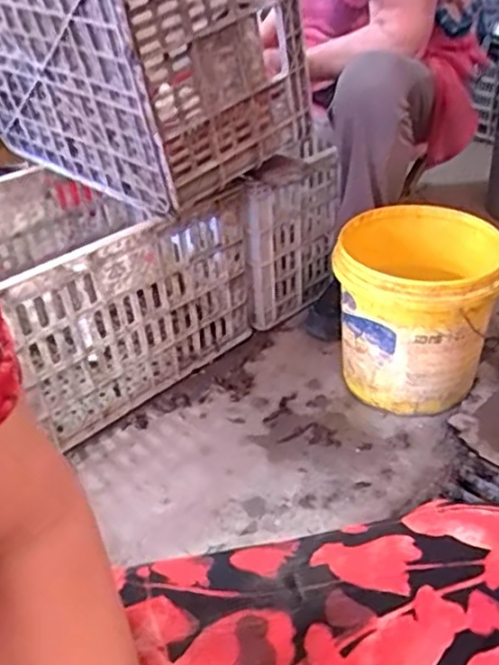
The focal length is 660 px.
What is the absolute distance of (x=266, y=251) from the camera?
128.6cm

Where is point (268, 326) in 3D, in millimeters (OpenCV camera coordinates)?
(41, -9, 1346)

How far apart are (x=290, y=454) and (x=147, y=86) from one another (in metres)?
0.562

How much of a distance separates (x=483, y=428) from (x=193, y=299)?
54.6 centimetres

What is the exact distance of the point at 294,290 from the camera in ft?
4.549

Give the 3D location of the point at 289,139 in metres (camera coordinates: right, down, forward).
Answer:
(0.071, -0.322, 1.150)

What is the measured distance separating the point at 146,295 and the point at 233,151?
0.265 m

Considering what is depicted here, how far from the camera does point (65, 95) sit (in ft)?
3.468

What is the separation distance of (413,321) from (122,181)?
0.503 meters

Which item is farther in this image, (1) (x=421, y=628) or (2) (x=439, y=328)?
(2) (x=439, y=328)

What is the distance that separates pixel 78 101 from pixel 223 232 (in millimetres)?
307

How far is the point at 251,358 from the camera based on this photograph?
128.6 centimetres

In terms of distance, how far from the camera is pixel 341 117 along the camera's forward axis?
49.60 inches

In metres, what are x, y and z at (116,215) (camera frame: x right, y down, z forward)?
(-0.275, -0.240, 1.450)

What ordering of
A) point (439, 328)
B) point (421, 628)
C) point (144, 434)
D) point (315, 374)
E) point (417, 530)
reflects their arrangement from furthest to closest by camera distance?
1. point (315, 374)
2. point (144, 434)
3. point (439, 328)
4. point (417, 530)
5. point (421, 628)

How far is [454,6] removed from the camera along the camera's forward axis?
134.5cm

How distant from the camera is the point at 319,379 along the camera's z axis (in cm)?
120.3

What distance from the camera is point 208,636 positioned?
0.969 ft

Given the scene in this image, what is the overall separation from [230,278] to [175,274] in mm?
134

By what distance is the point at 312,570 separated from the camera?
0.968 feet

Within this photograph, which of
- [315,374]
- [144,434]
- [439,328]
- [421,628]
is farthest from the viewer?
[315,374]

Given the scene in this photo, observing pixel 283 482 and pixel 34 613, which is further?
pixel 283 482

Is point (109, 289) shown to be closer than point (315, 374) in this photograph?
Yes
